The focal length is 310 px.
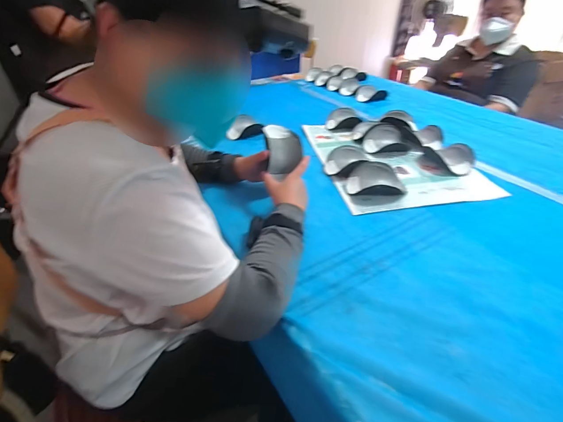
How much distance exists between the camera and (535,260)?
0.590m

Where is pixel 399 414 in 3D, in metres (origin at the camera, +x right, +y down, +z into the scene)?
(0.142, 0.244, 0.370)

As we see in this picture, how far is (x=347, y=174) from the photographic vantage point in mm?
803

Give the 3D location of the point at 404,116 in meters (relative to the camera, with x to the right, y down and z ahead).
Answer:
(0.429, -0.332, 1.078)

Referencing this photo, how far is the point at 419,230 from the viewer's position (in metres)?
0.650

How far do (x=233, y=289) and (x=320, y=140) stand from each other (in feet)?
2.354

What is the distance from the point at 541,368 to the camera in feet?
1.364

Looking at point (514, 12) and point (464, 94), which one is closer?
point (514, 12)

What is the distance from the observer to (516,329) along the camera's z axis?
0.467 metres

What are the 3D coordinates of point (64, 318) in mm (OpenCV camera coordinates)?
(-353, 175, 502)

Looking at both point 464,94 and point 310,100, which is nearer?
point 310,100

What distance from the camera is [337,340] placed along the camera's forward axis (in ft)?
1.476

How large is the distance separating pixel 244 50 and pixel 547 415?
1.908 feet

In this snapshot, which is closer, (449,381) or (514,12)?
(449,381)

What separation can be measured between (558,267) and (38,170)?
839 mm

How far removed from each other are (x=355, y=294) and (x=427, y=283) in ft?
0.428

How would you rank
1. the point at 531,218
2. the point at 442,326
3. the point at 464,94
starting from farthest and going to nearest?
1. the point at 464,94
2. the point at 531,218
3. the point at 442,326

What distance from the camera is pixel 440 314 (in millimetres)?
482

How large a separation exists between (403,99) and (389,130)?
0.446m

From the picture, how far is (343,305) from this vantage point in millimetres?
501

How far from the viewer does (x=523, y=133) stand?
1056 mm

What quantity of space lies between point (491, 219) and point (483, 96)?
1.116m

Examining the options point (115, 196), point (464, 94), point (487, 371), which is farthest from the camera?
point (464, 94)
